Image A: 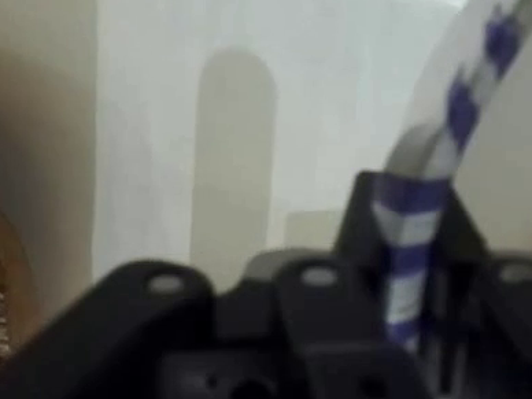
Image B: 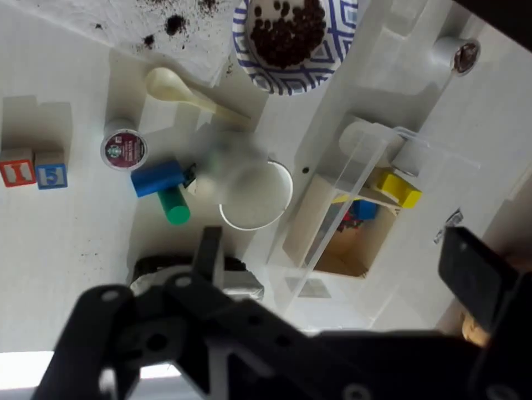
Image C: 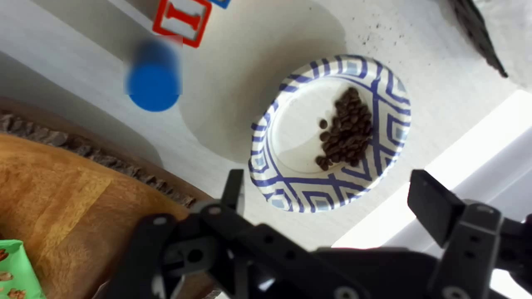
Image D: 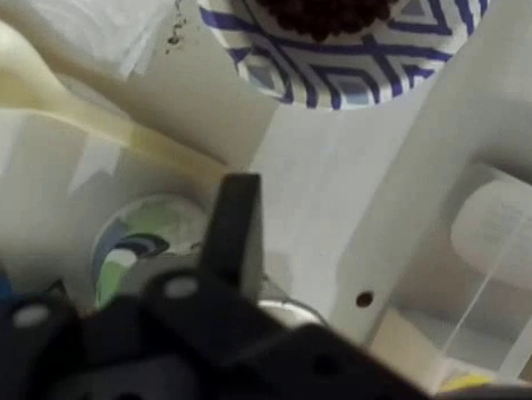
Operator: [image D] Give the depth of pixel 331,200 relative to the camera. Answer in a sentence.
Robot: The camera's distance to pixel 331,200 comes out to 43.9 cm.
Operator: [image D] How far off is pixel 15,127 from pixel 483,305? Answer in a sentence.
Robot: Between pixel 483,305 and pixel 15,127, the distance is 24.6 cm.
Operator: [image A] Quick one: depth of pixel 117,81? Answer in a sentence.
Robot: Along the camera's viewing axis, pixel 117,81 is 35.7 cm out.
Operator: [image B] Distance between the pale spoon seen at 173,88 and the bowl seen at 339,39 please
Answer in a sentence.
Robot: The direct distance between the pale spoon seen at 173,88 and the bowl seen at 339,39 works out to 20.1 cm.
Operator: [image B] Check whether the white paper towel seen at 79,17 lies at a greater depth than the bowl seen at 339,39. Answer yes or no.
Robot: No
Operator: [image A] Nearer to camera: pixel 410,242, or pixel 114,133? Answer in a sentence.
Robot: Between pixel 410,242 and pixel 114,133, the one more in the foreground is pixel 410,242.
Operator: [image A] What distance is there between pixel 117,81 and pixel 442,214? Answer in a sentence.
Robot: The direct distance between pixel 117,81 and pixel 442,214 works out to 22.7 cm.
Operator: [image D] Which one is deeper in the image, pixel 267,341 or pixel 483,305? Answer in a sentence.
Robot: Of pixel 483,305 and pixel 267,341, the one farther from the camera is pixel 483,305.
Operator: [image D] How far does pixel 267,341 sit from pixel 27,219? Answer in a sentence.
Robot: The distance separating pixel 27,219 and pixel 267,341 is roughly 30.1 cm.
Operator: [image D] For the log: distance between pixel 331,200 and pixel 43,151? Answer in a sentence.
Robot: Measured point to point, pixel 331,200 and pixel 43,151 are 15.0 cm apart.
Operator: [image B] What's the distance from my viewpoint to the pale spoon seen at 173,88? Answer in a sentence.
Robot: The z-distance from the camera to the pale spoon seen at 173,88 is 45.5 cm.
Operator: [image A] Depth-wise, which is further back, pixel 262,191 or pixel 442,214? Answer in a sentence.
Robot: Of pixel 262,191 and pixel 442,214, the more remote from the camera is pixel 262,191.
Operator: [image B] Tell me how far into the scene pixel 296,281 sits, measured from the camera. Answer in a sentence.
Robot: Looking through the camera, pixel 296,281 is about 63.0 cm away.
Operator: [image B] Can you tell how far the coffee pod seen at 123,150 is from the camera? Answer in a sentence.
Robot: The coffee pod seen at 123,150 lies at roughly 43.1 cm from the camera.
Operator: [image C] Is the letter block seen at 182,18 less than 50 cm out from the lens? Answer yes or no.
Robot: Yes
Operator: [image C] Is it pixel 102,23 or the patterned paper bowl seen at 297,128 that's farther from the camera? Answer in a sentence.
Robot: Seen from the camera, of pixel 102,23 and the patterned paper bowl seen at 297,128 the further one is the patterned paper bowl seen at 297,128.
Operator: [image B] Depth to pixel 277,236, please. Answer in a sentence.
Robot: Pixel 277,236 appears at a camera distance of 65.0 cm.
